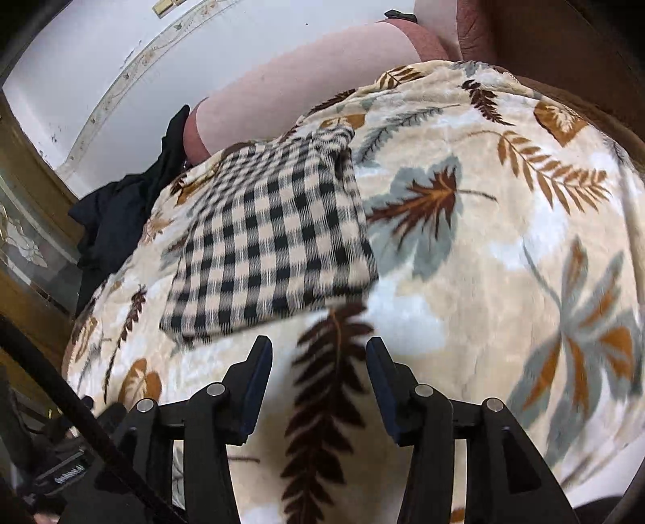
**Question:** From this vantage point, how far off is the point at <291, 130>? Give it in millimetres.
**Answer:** Its depth is about 547 millimetres.

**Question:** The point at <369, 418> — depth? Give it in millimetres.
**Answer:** Around 134 millimetres.

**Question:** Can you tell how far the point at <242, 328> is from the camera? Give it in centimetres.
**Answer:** 22.1 centimetres, roughly.

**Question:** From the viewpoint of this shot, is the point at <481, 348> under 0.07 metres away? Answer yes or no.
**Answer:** no

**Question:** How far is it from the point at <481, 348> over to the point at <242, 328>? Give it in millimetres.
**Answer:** approx 197 millimetres

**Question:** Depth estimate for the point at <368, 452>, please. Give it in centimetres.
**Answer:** 12.1 centimetres.

